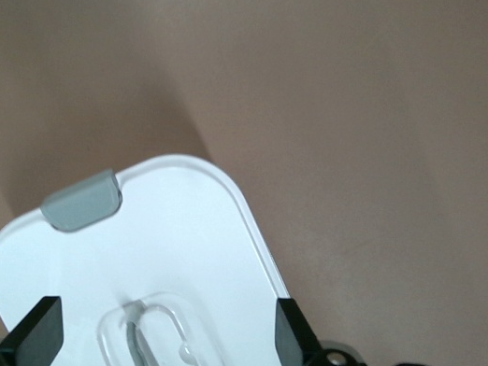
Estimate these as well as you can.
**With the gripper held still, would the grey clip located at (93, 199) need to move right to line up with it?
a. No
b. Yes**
b. Yes

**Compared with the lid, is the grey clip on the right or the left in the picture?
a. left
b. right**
a. left

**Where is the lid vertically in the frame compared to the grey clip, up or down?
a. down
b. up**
a. down

